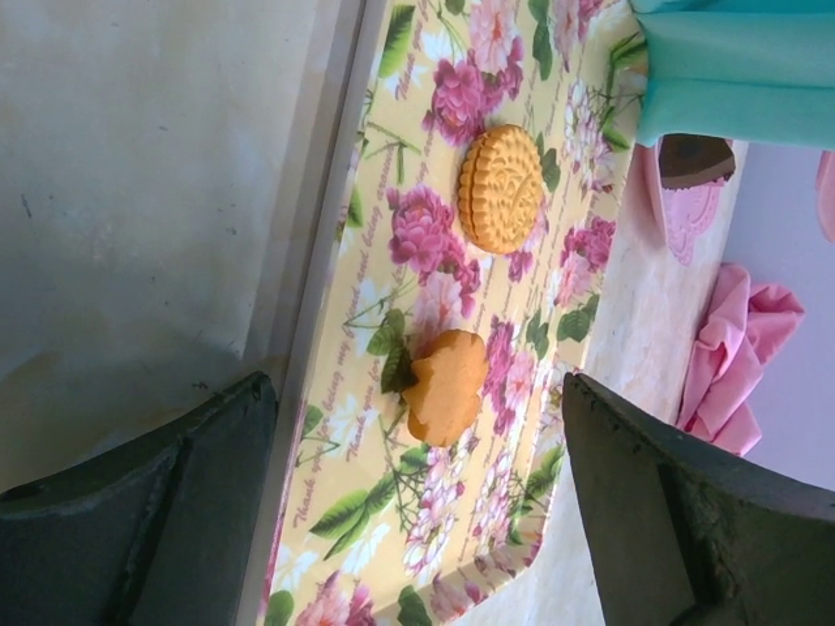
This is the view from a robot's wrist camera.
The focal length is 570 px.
The sideways direction that takes the gripper toward the yellow snack @ (x=502, y=172) is right.
Along the image's vertical axis, the yellow snack @ (x=502, y=172) is displaced from the orange leaf-shaped snack @ (x=444, y=401) in this direction: up.
Toward the orange leaf-shaped snack @ (x=444, y=401), the floral tray @ (x=414, y=521) must move in the image in this vertical direction: up.
